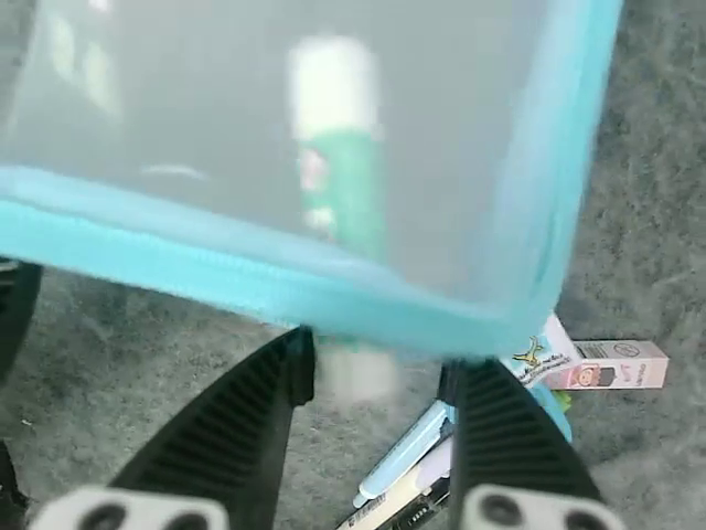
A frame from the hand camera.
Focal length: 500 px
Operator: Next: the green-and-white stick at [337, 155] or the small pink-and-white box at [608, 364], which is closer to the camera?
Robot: The green-and-white stick.
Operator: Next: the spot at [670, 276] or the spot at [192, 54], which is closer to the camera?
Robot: The spot at [192, 54].
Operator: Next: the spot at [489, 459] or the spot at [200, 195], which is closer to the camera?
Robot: The spot at [489, 459].
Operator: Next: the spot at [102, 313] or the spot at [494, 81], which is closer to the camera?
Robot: The spot at [494, 81].
